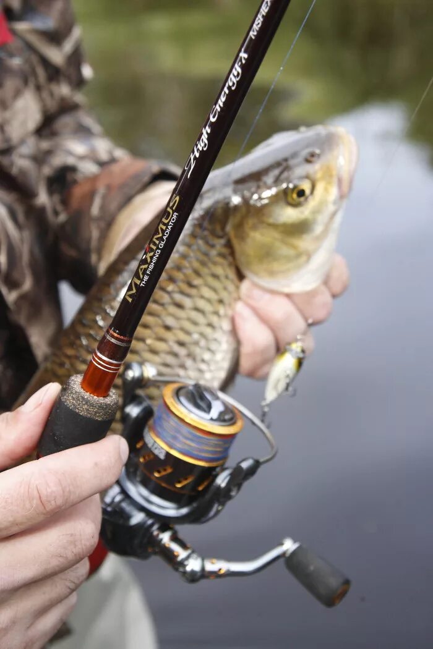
Is the fishing lure's width under 33 millimetres?
(1) No
(2) Yes
Answer: 2
What depth does the camera see the jacket cuff at?
(1) 811 millimetres
(2) 1761 millimetres
Answer: 1
how far apart the jacket cuff at (101, 212) and the fishing lure at (283, 374)
(1) 247 millimetres
(2) 123 millimetres
(3) 87 millimetres
(4) 174 millimetres
Answer: 1
